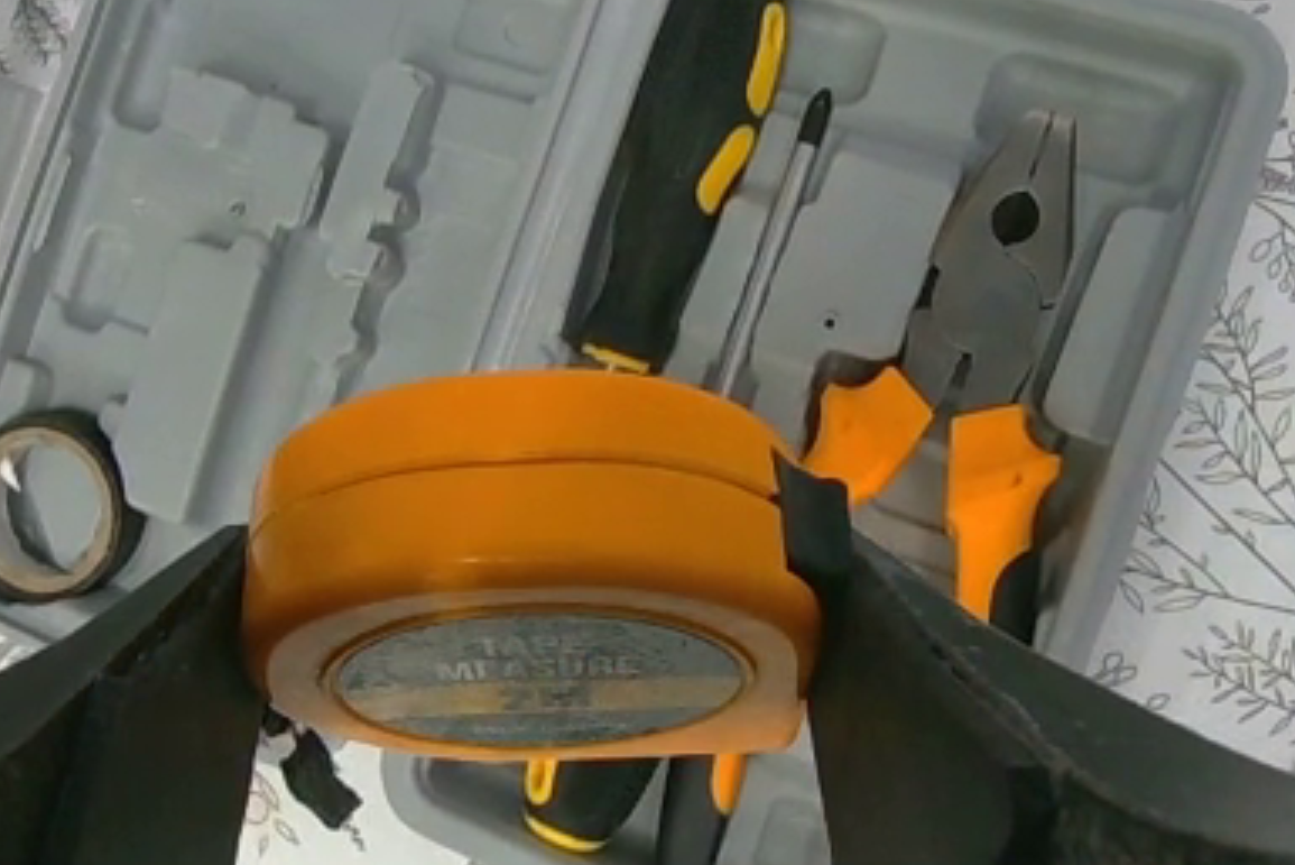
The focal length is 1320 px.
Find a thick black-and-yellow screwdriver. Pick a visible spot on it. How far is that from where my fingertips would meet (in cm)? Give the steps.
Where the fingertips would meet: pixel (537, 557), depth ≈ 14.9 cm
Thick black-and-yellow screwdriver: pixel (674, 143), depth ≈ 26.1 cm
Ahead = object depth − fingertip depth = 26.1 − 14.9 = 11.2 cm
Right of the fingertips ≈ 2.7 cm
Down from the fingertips ≈ -6.8 cm
Straight-line distance = √(ahead² + right² + down²) = √(11.2² + 2.7² + (-6.8)²) = 13.4 cm
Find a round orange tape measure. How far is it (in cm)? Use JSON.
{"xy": [533, 533], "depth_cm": 11.2}
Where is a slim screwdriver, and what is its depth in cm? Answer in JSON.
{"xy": [778, 227], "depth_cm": 26.0}
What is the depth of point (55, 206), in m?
0.320
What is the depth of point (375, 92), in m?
0.293
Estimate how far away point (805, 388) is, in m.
0.257
